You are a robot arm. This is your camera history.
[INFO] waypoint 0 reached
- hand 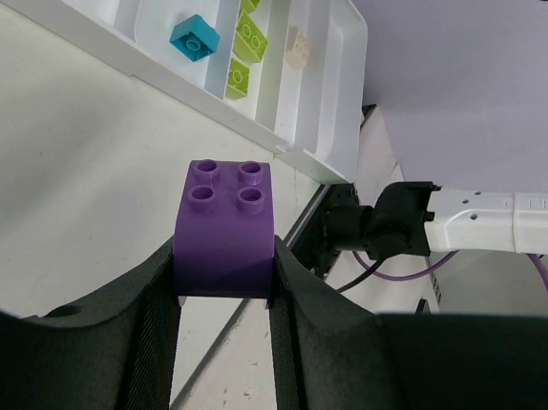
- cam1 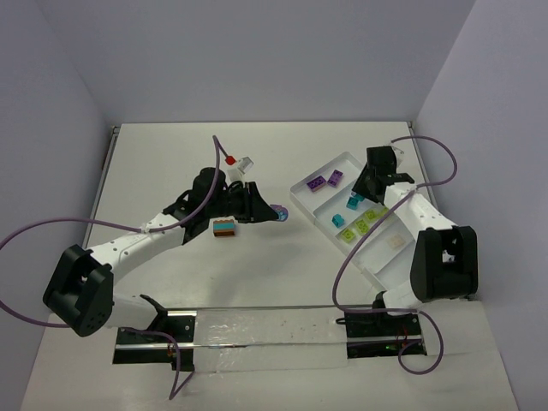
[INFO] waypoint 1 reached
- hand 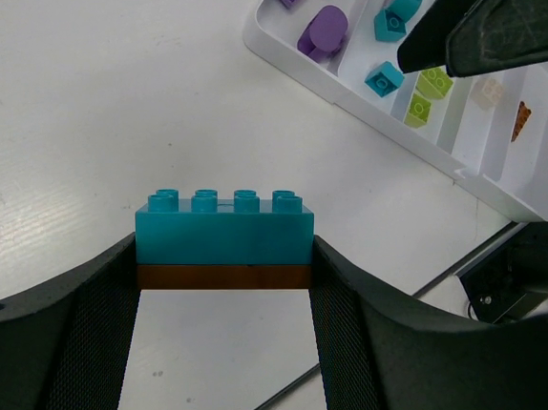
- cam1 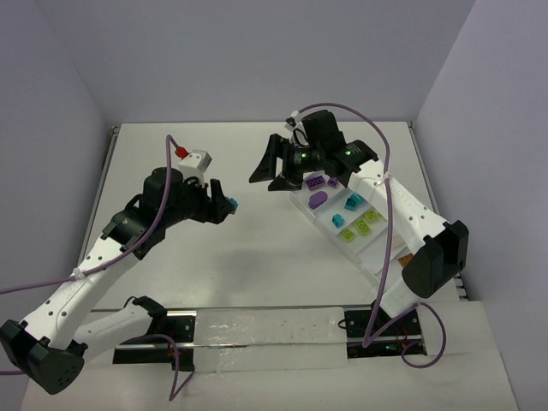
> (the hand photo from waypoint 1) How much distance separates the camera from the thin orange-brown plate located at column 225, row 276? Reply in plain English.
13.6 centimeters, roughly.
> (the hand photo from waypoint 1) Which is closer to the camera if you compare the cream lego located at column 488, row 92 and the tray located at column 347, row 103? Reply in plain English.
The closer one is the tray.
